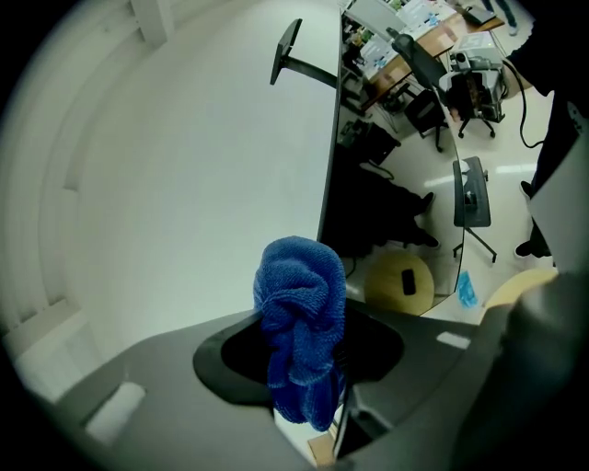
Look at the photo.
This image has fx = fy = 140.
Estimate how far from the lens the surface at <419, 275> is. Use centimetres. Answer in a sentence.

I'd estimate 73.5 cm.

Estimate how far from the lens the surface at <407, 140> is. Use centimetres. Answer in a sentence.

I'd estimate 147.8 cm.

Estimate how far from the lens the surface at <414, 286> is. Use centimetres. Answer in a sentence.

I'd estimate 74.3 cm.

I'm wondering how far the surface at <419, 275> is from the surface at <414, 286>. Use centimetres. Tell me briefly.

~8.2 cm

